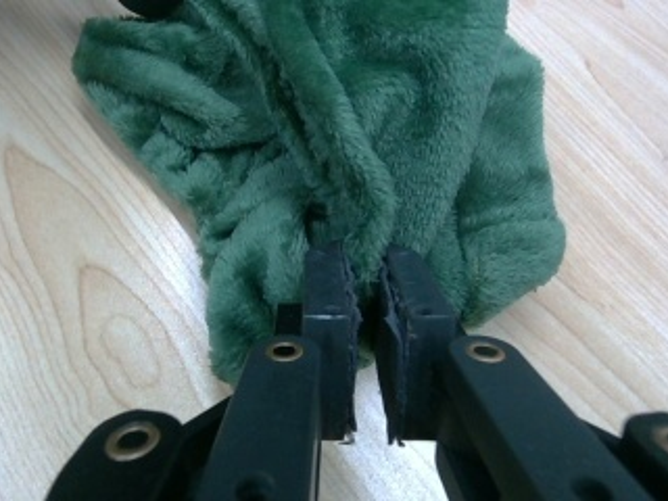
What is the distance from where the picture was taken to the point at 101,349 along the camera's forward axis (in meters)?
0.131

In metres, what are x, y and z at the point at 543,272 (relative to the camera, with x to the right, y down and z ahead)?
(0.057, 0.006, 0.124)

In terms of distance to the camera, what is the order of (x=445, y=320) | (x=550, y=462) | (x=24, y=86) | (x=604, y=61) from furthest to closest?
(x=604, y=61), (x=24, y=86), (x=445, y=320), (x=550, y=462)

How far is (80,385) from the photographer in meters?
0.126

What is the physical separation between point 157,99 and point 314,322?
0.317 ft

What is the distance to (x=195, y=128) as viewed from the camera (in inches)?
5.12

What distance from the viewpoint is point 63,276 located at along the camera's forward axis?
0.139 meters

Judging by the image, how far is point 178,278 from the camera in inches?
5.63

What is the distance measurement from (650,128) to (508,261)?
135 mm

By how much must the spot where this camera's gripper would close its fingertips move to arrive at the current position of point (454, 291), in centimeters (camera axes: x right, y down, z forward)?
(2.6, 0.4, 0.8)

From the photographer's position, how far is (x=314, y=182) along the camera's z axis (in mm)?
112

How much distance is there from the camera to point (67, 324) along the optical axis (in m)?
0.133

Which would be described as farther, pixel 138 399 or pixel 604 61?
pixel 604 61

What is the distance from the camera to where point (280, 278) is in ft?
0.313

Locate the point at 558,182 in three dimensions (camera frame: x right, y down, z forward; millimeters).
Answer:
(88, -27, 181)

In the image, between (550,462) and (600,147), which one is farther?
(600,147)

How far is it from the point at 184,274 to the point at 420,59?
94 millimetres

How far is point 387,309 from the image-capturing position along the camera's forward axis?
0.085m

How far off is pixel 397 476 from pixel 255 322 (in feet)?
0.221

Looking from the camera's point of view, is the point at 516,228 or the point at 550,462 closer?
the point at 550,462

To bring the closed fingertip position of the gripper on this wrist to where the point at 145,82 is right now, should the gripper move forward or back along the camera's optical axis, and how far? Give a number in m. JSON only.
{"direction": "forward", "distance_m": 0.019}

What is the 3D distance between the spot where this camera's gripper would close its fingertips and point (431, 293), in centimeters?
3.3

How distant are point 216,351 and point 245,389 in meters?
0.038

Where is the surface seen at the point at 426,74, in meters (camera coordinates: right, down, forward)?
(0.020, -0.039, 0.100)

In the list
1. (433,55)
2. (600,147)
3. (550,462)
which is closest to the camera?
(550,462)

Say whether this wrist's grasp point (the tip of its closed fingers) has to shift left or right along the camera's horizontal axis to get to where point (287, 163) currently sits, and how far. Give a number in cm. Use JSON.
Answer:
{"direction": "left", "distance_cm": 1.9}

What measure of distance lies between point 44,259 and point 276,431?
12.2 cm
